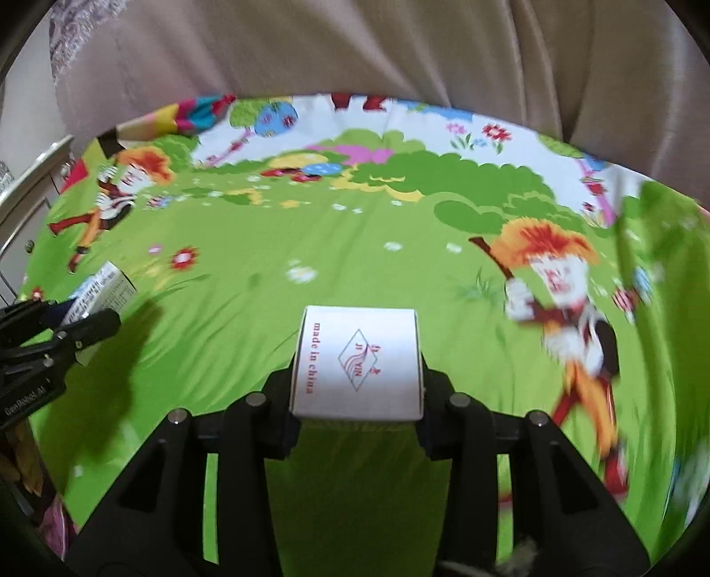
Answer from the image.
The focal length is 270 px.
The depth of the point at (279, 294) is 18.7 centimeters.
The depth of the point at (526, 408) is 12.0 centimeters.
The depth of the point at (280, 259) is 21.3 centimeters.
The depth of the point at (538, 396) is 12.4 centimeters.
The depth of the point at (435, 185) is 28.8 centimeters.
The depth of the point at (200, 240) is 23.9 centimeters.
